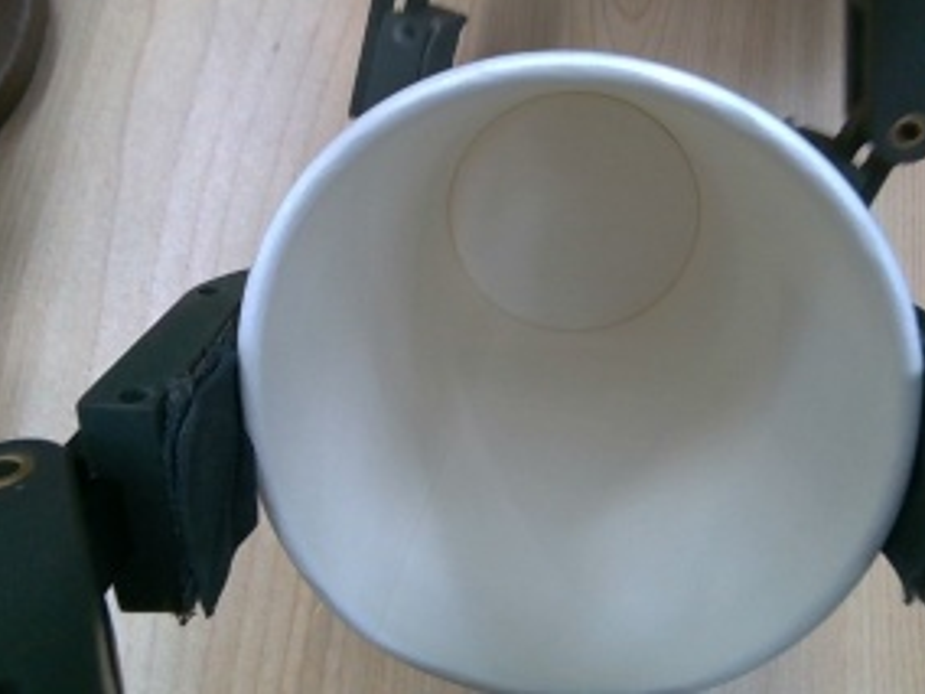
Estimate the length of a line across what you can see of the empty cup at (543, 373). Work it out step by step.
True size ≈ 6.7 cm
Endpoints: (242, 373), (920, 373)
Size in the image = 920 - 242 = 678 px
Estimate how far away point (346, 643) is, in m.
0.16
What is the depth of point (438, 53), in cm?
10.2
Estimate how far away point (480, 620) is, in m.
0.08
